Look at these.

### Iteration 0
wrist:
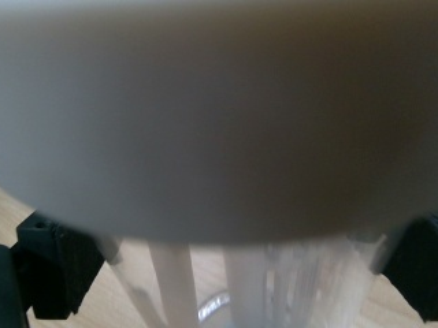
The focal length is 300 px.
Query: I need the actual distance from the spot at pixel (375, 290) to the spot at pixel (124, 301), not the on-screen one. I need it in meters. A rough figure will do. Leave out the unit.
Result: 0.14
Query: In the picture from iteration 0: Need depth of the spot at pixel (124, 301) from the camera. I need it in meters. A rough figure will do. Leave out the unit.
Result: 0.17
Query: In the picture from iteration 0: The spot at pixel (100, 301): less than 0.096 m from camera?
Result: No.

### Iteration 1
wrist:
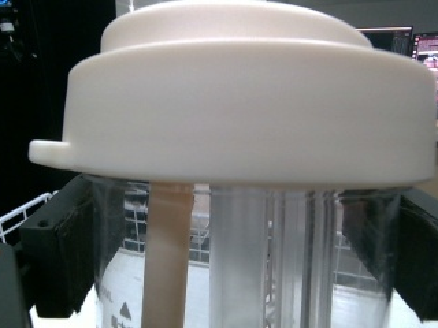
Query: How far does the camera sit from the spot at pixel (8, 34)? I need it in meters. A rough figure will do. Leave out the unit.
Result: 1.10
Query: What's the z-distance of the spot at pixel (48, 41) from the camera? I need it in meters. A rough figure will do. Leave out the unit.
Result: 1.16
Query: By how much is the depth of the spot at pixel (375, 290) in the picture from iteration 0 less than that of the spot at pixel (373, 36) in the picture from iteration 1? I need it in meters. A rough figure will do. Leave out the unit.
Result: 1.52
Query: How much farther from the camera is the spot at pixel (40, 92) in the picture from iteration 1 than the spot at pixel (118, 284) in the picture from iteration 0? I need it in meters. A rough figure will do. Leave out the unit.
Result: 1.00
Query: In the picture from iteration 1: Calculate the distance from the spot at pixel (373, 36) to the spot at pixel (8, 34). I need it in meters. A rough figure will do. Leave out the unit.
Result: 1.78
